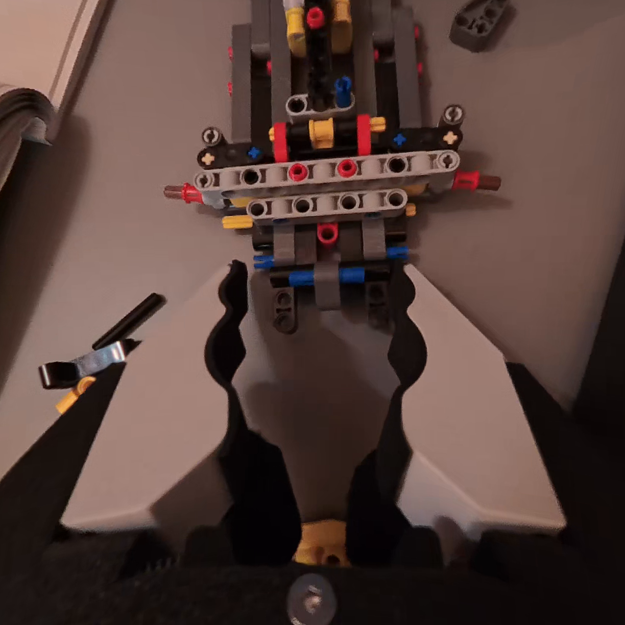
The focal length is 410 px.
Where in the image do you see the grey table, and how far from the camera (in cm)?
(157, 91), 17.5 cm

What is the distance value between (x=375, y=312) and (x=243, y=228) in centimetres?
6.1

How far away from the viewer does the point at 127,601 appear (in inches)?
1.95

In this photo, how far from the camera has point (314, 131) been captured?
0.14 meters

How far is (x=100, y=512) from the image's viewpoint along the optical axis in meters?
0.06

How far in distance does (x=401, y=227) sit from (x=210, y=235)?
0.242ft

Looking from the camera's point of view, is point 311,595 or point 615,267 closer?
point 311,595

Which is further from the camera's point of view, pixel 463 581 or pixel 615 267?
pixel 615 267

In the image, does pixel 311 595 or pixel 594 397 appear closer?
pixel 311 595

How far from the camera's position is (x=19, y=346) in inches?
6.40

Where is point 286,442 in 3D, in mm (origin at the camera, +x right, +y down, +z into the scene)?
(-9, 47, 148)

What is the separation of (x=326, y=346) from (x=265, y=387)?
0.089 feet

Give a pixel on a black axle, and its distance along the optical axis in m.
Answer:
(127, 321), 0.156 m

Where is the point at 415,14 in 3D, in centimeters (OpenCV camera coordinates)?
(4.3, -12.3, 17.0)

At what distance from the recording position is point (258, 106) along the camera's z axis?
160 mm

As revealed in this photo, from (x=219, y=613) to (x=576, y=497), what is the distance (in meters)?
0.06

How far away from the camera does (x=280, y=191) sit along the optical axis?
0.14 metres

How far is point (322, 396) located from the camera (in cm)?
14.9

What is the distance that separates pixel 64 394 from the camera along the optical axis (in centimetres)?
15.8
